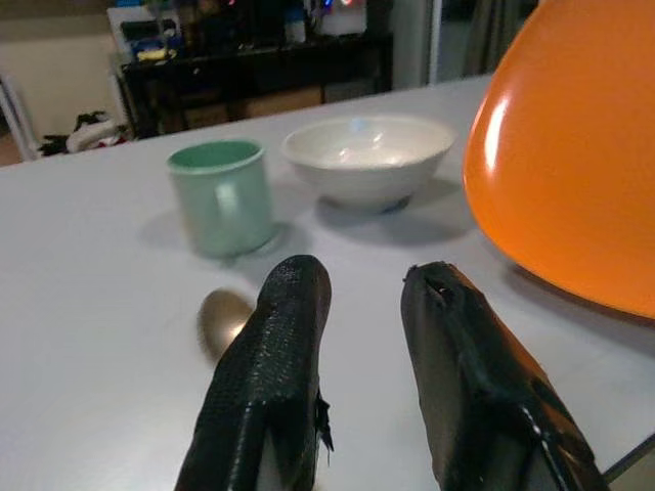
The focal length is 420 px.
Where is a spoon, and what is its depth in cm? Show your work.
Location: (223, 320)
Edge pixels: (200, 344), (239, 292)
Size in pixels = √((239 - 200)² + (344 - 292)²) = 65 px
Real size ≈ 4.1 cm
Distance from the camera = focal length × real size / size in pixels = 420 × 4.1 / 65 = 26.5 cm
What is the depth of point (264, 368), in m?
0.062
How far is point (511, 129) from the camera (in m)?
0.311
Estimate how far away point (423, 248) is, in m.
0.345
